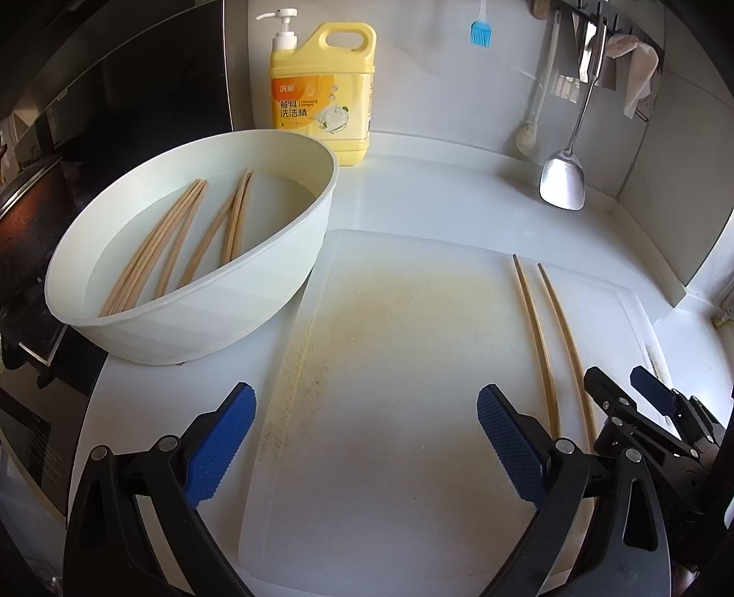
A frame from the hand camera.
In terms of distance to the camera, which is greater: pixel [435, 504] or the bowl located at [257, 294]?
Ranking pixel [435, 504] and the bowl located at [257, 294] by depth, the farther comes out as the bowl located at [257, 294].
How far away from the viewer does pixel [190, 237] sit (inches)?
The distance from the camera to pixel [190, 237] is 8.8 in.
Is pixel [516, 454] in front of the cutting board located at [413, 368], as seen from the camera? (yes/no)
Yes
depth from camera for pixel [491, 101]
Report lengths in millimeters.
Measured from the camera, pixel [491, 101] is 331 mm away.
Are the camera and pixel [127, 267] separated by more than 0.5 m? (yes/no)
No
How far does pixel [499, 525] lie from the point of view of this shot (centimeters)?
The z-distance from the camera to pixel [499, 525] is 10.7 cm.
